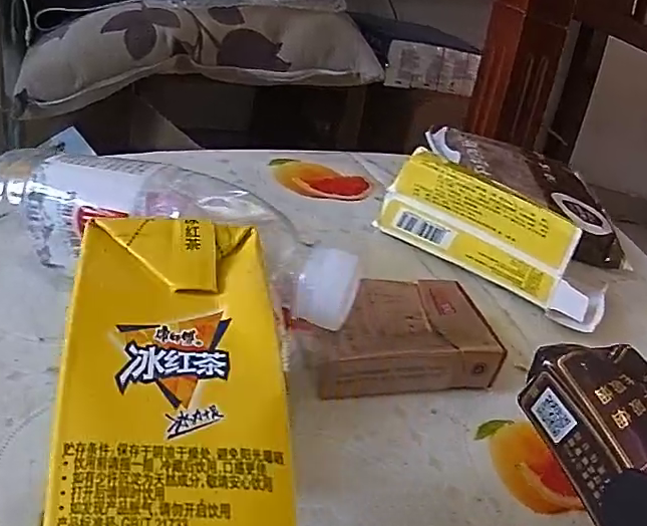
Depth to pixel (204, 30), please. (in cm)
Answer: 77.5cm from the camera.
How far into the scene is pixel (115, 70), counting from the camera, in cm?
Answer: Looks like 74.6cm.
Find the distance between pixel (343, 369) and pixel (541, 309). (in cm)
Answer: They're about 16.9cm apart.
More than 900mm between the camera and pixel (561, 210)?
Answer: No.
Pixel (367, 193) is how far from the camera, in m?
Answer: The camera is 0.429m from pixel (367, 193).
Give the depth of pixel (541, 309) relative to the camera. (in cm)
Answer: I'd estimate 35.8cm.
